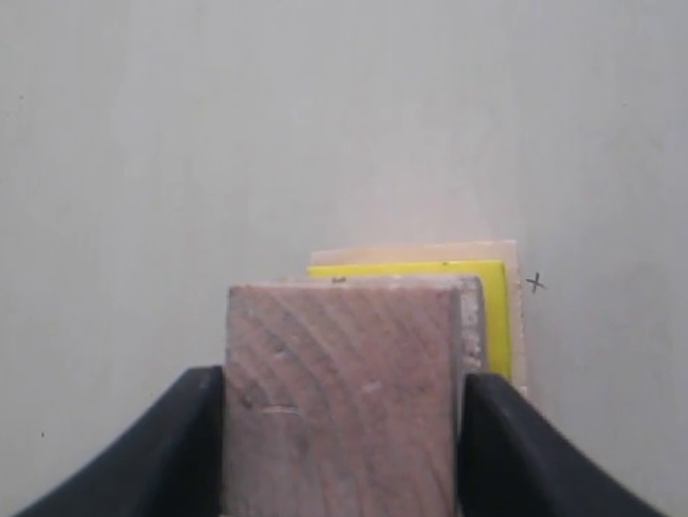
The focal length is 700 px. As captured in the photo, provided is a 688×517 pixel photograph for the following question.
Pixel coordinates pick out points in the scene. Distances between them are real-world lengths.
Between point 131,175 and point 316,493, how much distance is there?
1.080 feet

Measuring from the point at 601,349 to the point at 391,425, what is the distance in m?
0.254

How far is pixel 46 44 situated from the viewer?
400 millimetres

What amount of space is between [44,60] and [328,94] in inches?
6.64

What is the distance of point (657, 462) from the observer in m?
0.315

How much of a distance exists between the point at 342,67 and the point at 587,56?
0.397 feet

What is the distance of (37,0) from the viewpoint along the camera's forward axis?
404mm

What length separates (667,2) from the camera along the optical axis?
1.095 feet

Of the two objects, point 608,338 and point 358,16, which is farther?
point 358,16

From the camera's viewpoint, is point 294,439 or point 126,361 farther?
point 126,361

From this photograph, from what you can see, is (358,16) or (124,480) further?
(358,16)

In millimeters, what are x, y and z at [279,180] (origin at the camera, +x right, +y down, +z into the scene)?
(-33, -41, 364)

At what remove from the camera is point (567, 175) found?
0.335 m

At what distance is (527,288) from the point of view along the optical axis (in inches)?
13.13

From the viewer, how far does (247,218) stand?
1.198ft

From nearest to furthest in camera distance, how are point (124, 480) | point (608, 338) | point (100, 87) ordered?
point (124, 480), point (608, 338), point (100, 87)

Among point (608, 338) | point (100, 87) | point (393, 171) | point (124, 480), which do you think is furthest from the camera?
point (100, 87)

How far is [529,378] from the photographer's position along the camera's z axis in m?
0.329

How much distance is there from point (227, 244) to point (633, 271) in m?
0.199

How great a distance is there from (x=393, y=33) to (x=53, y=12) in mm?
198

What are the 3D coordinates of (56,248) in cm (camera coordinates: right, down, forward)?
(-15.8, -0.6, 38.6)

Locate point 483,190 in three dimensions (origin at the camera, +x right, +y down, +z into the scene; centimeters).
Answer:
(6.8, -3.4, 34.2)

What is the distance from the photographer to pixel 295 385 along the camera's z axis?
11.2 cm
